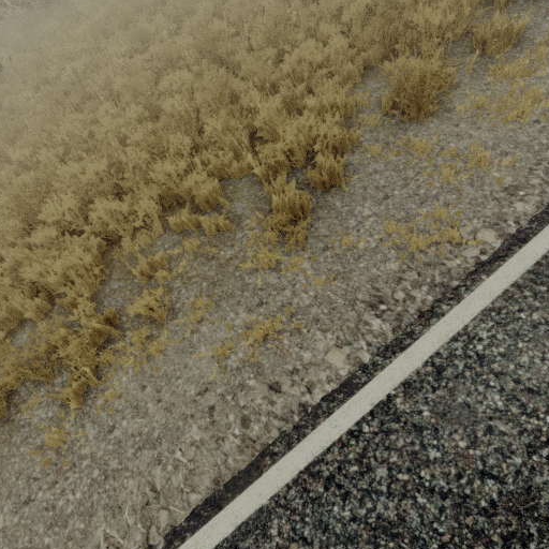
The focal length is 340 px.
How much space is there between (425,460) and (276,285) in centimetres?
215

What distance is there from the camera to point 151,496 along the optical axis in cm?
282

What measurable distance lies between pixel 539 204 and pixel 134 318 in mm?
4556

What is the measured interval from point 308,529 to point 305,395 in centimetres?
101

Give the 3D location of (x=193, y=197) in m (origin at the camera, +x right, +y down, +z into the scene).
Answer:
(-1.27, -1.17, 5.32)

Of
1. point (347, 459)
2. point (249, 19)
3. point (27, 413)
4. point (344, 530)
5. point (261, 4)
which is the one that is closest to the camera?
point (344, 530)

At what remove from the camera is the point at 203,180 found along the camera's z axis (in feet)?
16.0

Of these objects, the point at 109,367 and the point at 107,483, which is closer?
the point at 107,483

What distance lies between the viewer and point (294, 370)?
3.24 meters

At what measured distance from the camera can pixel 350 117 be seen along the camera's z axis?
5403 millimetres

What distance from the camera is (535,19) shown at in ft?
18.7

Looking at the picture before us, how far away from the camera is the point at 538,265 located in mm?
3202

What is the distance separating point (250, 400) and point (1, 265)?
4655 millimetres

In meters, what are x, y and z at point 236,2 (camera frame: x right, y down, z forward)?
(-0.95, -6.42, 8.59)

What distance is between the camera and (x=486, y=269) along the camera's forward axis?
3.35m

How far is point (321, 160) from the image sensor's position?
176 inches

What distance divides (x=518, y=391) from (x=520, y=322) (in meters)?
0.61

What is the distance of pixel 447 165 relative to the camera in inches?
172

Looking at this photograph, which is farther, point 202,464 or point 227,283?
point 227,283

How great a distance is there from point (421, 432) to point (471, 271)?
1.66m

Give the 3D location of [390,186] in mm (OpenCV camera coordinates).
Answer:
(1398, -1058, 4382)

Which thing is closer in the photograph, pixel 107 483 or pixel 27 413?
pixel 107 483

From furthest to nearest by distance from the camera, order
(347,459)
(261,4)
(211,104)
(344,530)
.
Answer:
(261,4) → (211,104) → (347,459) → (344,530)
